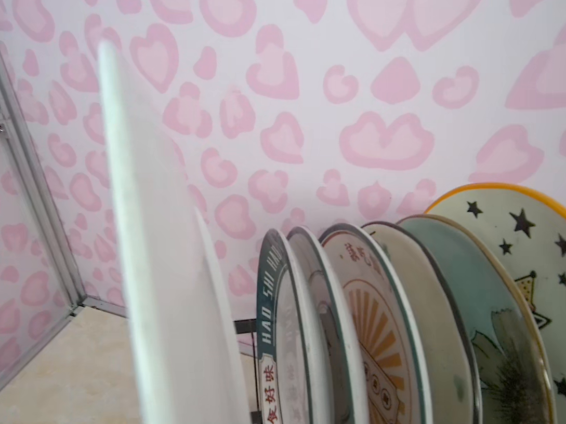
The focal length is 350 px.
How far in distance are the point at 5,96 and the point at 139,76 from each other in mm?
258

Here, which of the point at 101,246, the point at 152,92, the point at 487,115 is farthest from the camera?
the point at 101,246

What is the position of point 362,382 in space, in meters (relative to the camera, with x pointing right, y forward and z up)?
(0.036, 0.162, -0.075)

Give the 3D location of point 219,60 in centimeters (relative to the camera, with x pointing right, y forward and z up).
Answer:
(-8.4, 45.4, 17.6)

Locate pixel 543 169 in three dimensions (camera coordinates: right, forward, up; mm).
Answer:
(267, 414, 38)

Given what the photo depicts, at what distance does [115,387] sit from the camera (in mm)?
535

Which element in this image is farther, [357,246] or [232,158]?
[232,158]

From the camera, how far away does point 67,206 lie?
636 mm

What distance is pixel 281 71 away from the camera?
442 millimetres

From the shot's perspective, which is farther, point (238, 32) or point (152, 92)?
point (152, 92)

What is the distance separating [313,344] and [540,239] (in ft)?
0.544

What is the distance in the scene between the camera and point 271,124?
470 millimetres

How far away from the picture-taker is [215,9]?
43.3 cm

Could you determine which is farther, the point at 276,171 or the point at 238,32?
the point at 276,171

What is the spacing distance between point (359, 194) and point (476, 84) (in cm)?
15.7

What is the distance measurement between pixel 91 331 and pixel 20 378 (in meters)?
0.140

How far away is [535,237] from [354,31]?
0.269 metres

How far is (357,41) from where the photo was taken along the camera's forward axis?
0.411 metres

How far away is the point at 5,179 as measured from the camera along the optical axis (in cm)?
57.4

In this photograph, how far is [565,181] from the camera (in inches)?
16.27

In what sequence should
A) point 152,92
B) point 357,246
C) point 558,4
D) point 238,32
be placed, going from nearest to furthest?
point 357,246 → point 558,4 → point 238,32 → point 152,92

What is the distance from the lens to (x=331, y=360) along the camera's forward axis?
0.172 metres

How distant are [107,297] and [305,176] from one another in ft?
1.750
